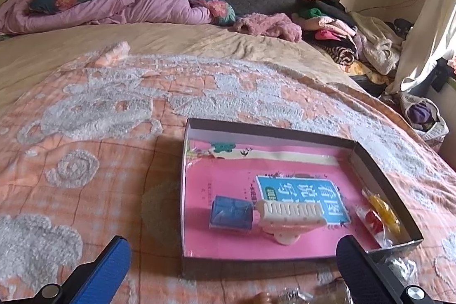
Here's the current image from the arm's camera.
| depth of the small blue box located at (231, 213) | 255 millimetres |
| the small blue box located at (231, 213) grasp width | 42 millimetres |
